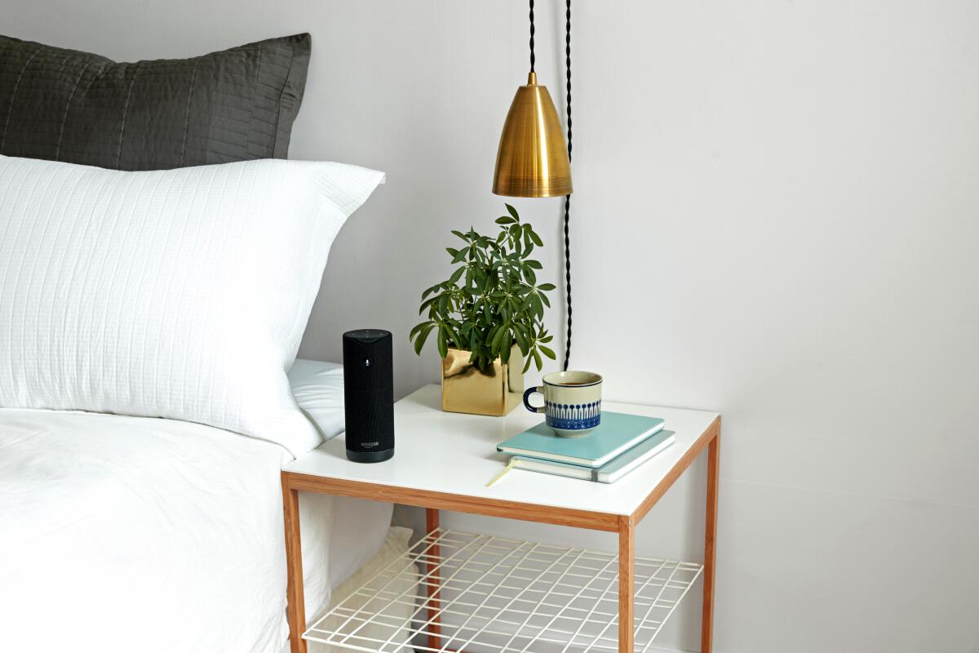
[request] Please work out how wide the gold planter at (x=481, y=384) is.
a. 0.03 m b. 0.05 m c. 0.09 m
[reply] c
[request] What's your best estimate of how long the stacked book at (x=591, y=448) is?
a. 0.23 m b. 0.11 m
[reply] a
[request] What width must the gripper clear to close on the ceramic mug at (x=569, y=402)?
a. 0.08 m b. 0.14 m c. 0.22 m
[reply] a
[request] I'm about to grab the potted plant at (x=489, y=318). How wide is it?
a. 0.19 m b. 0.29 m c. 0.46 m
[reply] a
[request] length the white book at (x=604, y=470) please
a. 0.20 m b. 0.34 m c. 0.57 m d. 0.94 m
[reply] a
